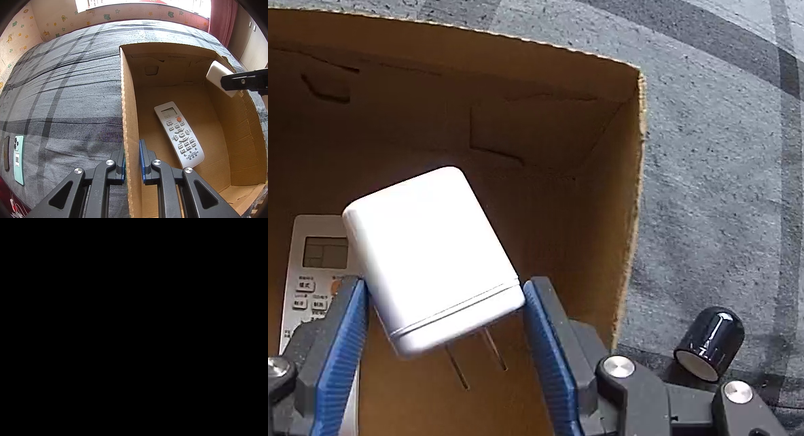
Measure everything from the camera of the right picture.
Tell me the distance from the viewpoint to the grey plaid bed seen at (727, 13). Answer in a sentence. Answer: From the lens, the grey plaid bed seen at (727, 13) is about 13.5 in away.
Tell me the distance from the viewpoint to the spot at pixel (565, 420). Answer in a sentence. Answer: From the lens, the spot at pixel (565, 420) is about 3.1 in away.
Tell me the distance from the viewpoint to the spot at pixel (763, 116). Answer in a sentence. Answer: From the lens, the spot at pixel (763, 116) is about 12.6 in away.
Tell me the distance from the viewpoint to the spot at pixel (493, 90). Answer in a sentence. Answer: From the lens, the spot at pixel (493, 90) is about 7.5 in away.
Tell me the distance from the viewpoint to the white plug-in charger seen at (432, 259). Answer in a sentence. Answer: From the lens, the white plug-in charger seen at (432, 259) is about 4.5 in away.
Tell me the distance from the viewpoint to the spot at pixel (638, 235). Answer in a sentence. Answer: From the lens, the spot at pixel (638, 235) is about 10.6 in away.
